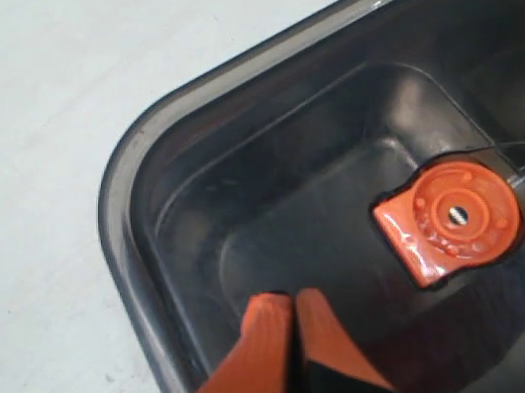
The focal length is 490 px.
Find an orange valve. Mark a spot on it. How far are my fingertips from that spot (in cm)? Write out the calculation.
Where the fingertips would meet: at (294, 330), depth ≈ 12.0 cm
Orange valve: at (455, 222), depth ≈ 13.7 cm
Ahead = object depth - fingertip depth = 13.7 - 12.0 = 1.7 cm
Right of the fingertips ≈ 4.5 cm
Down from the fingertips ≈ -2.6 cm
Distance = sqrt(ahead^2 + right^2 + down^2) = sqrt(1.7^2 + 4.5^2 + (-2.6)^2) = 5.5 cm
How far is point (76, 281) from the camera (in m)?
0.212
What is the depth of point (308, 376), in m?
0.082
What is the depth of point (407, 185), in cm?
14.0
